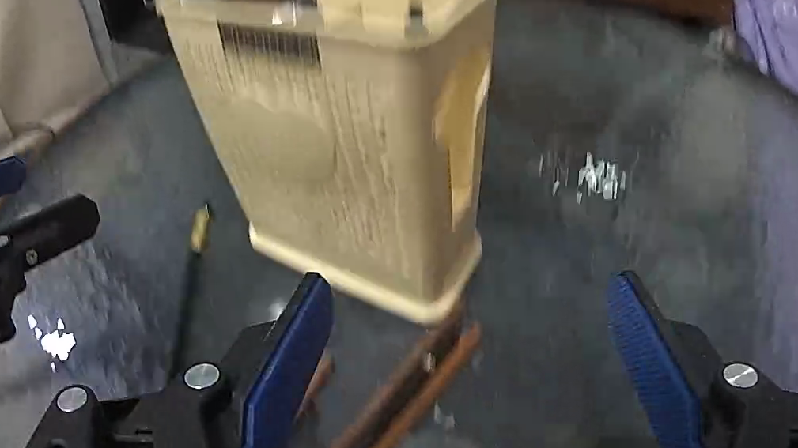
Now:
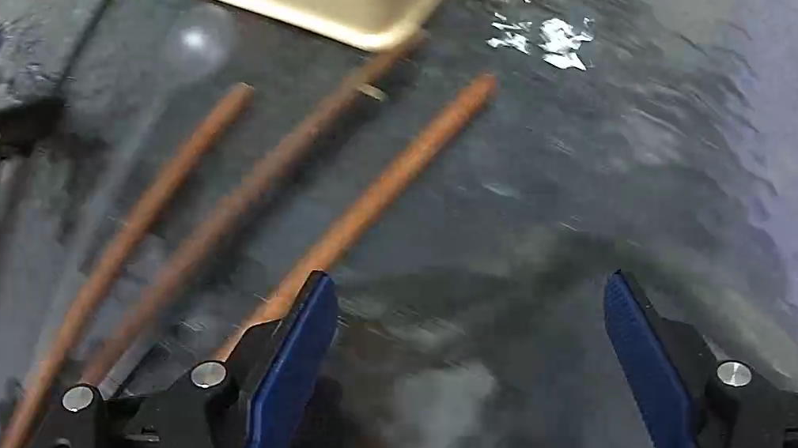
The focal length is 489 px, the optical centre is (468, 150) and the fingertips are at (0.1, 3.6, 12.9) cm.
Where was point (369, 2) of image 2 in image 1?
[421, 285]
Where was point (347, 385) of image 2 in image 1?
out of view
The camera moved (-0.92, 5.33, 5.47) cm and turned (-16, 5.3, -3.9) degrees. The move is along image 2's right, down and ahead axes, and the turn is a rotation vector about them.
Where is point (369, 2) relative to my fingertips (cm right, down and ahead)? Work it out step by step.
Match in image 1: (421, 285)
Lens distortion: too large to triangulate
Estimated depth ≈ 17.5 cm
Right of the camera ≈ -3.7 cm
Down from the camera ≈ -5.5 cm
Offset = (right, down, depth) - fingertips = (-3.7, -5.5, 17.5) - (0.1, 3.6, 12.9) = (-3.8, -9.1, 4.6) cm
Is that point where the fingertips would close? no
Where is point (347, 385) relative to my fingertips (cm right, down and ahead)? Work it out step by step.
Match in image 1: out of view, so can't triangulate
Estimated depth ≈ 11.5 cm
Right of the camera ≈ -3.2 cm
Down from the camera ≈ 6.2 cm
Offset = (right, down, depth) - fingertips = (-3.2, 6.2, 11.5) - (0.1, 3.6, 12.9) = (-3.3, 2.6, -1.4) cm
Is that point where the fingertips would close? no
